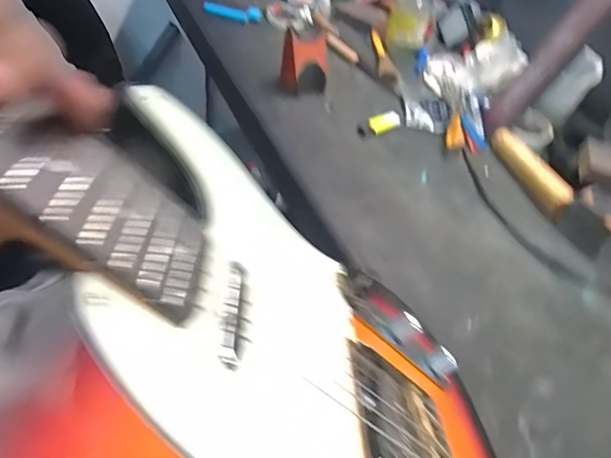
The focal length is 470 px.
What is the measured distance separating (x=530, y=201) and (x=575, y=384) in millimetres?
269

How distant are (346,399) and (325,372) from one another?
0.018m

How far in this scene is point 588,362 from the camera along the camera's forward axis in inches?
20.04

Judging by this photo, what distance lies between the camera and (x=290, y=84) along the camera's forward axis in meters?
0.770

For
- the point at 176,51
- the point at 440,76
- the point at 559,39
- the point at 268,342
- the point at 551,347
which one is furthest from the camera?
the point at 176,51

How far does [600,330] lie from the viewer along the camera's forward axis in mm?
533

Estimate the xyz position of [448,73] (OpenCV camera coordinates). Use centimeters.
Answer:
(28.4, -30.8, 92.5)

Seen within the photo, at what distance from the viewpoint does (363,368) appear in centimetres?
27.9

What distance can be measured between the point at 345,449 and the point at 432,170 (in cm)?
55.6

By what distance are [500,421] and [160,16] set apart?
1.186 metres

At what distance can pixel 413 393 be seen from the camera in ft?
1.002

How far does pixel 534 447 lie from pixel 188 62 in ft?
4.083

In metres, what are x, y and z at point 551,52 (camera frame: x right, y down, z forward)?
(0.365, -0.262, 0.693)

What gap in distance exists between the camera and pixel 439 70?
3.023 feet

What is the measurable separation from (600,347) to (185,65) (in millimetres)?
1201

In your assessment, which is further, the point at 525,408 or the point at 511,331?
the point at 511,331

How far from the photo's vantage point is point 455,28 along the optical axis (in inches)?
37.61

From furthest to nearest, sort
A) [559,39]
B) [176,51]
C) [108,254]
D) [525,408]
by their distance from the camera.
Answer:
[176,51] > [559,39] > [525,408] > [108,254]

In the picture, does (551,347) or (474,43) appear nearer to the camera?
(551,347)

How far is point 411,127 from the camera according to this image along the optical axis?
0.774m

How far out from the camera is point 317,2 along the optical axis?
1.002m

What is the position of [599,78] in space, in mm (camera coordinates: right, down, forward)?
(484, -248, 771)

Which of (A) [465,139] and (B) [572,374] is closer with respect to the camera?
(B) [572,374]
